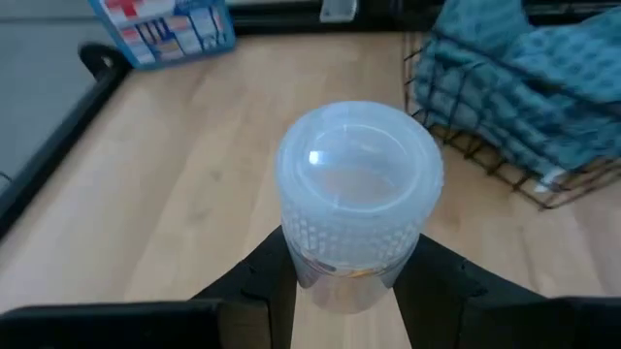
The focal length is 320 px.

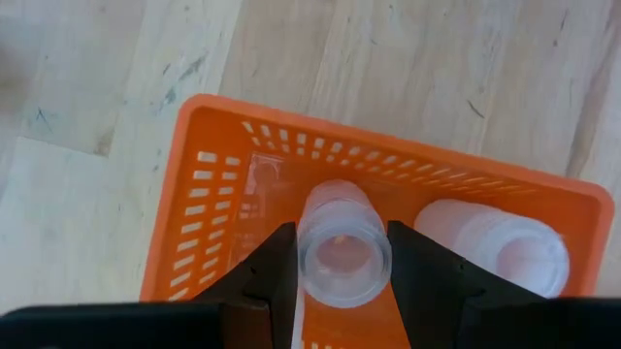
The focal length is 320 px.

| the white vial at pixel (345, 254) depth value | 105 millimeters |
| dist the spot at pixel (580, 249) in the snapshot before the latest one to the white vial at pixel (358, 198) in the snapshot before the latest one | 286 millimeters |
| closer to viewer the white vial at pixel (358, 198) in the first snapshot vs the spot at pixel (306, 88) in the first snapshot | The white vial at pixel (358, 198) in the first snapshot |
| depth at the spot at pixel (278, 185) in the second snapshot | 163 millimeters |
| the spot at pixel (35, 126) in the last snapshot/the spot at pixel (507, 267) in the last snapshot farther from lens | The spot at pixel (35, 126) in the last snapshot |
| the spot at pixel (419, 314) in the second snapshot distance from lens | 78 millimeters |
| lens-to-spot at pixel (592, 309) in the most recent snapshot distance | 35 millimeters |
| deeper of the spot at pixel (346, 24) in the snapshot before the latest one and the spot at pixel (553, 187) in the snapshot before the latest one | The spot at pixel (346, 24) in the snapshot before the latest one |
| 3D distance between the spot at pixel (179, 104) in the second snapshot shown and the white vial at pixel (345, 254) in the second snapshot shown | 118 millimeters |
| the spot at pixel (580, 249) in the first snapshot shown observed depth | 249 millimeters |
